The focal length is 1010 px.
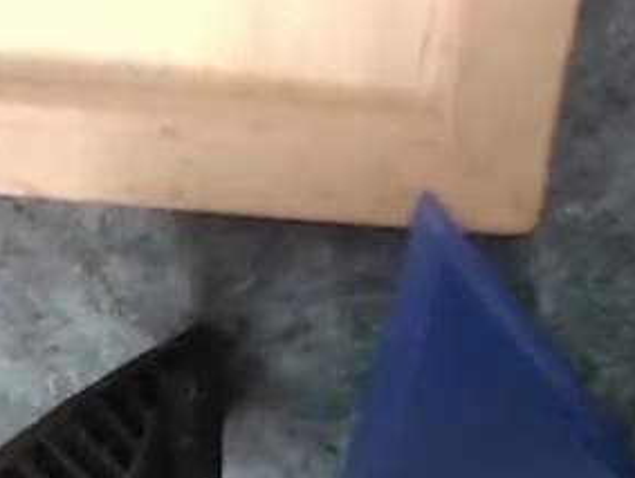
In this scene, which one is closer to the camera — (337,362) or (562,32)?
(562,32)

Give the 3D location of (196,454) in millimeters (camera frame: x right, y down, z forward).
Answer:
(-14, 24, 113)

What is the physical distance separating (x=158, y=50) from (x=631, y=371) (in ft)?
0.21

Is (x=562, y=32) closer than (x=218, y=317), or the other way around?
(x=562, y=32)

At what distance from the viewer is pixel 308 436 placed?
0.12 meters

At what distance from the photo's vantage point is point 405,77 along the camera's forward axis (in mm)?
106

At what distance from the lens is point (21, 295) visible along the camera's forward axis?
0.380 ft

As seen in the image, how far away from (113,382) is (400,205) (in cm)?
3.6

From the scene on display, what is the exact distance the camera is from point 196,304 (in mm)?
118

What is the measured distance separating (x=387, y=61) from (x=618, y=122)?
0.03 metres

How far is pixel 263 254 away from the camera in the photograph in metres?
0.12

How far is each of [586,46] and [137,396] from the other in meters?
0.06

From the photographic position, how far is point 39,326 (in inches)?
4.62

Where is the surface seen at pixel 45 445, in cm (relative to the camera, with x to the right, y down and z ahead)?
(-2.8, 2.1, 10.2)

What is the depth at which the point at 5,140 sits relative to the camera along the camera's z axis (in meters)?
0.10

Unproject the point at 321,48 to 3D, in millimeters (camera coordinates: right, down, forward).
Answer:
(0, -20, 105)

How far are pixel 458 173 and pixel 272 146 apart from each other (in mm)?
19

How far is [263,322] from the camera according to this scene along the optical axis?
119 mm

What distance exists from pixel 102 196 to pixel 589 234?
53 mm

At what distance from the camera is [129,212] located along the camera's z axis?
113 mm

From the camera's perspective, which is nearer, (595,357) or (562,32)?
(562,32)
